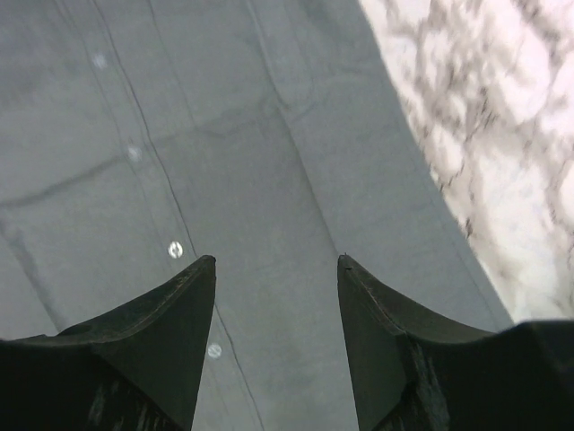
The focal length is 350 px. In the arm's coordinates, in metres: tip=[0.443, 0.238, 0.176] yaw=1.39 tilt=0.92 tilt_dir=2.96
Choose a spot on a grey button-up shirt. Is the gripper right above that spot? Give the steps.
Grey button-up shirt: at (176, 130)
Where the gripper would land: (282, 249)
Error right in the image ≈ -0.088 m
Error up in the image ≈ 0.101 m
Image right, in the arm's axes = (cos(yaw), sin(yaw)) = (cos(1.39), sin(1.39)) = (0.180, 0.984)
Image up, in the arm's axes = (-sin(yaw), cos(yaw)) = (-0.984, 0.180)
Move = error right * image right + error up * image up = -0.088 * (0.180, 0.984) + 0.101 * (-0.984, 0.180) = (-0.115, -0.068) m
Goal = tip + move = (0.443, 0.238) + (-0.115, -0.068) = (0.328, 0.170) m
Distance to move = sqrt((-0.115)^2 + (-0.068)^2) = 0.134 m
Lined up (within 0.02 m)? 0.134 >= 0.02, so no
